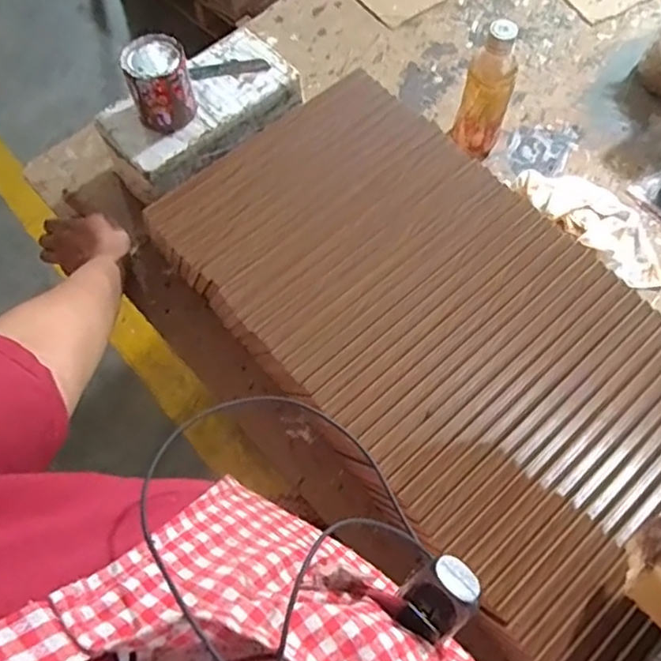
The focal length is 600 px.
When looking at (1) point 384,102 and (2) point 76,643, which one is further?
(1) point 384,102

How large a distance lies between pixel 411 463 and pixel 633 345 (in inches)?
9.09

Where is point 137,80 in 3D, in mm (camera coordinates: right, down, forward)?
(-196, -255, 608)

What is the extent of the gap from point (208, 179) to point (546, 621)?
1.645ft

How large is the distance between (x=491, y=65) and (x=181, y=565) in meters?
0.61

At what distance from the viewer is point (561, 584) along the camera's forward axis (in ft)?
1.51

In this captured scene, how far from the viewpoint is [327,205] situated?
1.977 ft

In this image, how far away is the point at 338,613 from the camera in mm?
221

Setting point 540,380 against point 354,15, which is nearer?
point 540,380

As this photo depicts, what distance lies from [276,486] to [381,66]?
58.3 cm

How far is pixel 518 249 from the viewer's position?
581 mm

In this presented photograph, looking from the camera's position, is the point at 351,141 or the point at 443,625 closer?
the point at 443,625

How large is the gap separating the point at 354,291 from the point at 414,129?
21.0cm

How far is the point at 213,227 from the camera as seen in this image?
23.57 inches

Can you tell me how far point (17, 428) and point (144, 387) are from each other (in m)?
1.25

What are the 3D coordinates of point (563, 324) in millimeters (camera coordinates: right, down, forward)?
(213, -5, 549)

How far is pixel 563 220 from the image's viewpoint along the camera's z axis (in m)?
0.69

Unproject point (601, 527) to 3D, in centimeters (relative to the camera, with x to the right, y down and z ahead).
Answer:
(21.2, 15.4, 47.6)

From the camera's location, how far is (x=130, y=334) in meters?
1.69

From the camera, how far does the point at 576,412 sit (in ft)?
1.69

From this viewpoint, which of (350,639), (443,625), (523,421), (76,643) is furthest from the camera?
(523,421)

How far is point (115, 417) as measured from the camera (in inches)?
60.26

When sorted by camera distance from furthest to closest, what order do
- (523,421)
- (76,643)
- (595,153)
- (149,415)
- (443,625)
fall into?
(149,415), (595,153), (523,421), (443,625), (76,643)
